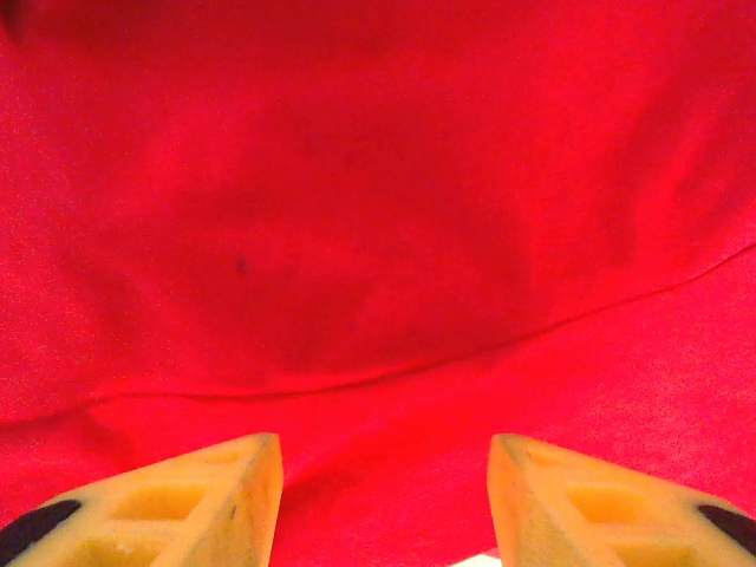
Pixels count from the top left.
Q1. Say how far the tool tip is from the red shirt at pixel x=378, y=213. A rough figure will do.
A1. 2 in

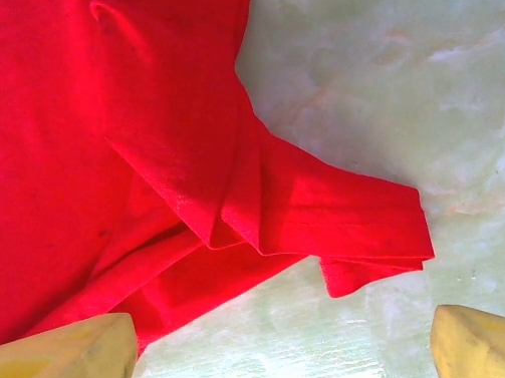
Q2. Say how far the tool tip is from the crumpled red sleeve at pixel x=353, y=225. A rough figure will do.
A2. 3 in

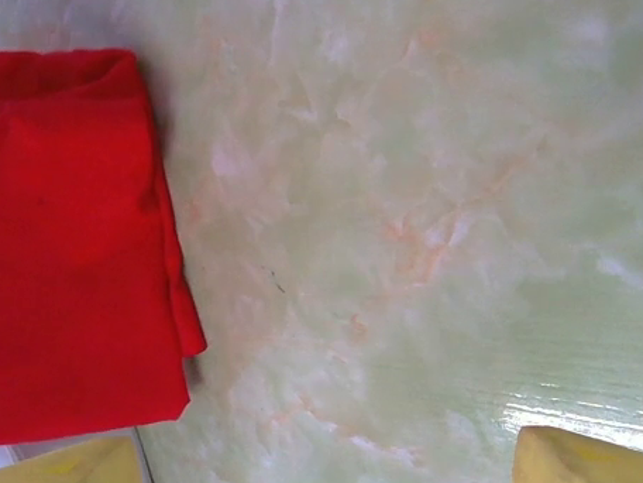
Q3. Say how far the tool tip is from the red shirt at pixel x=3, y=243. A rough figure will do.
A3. 10 in

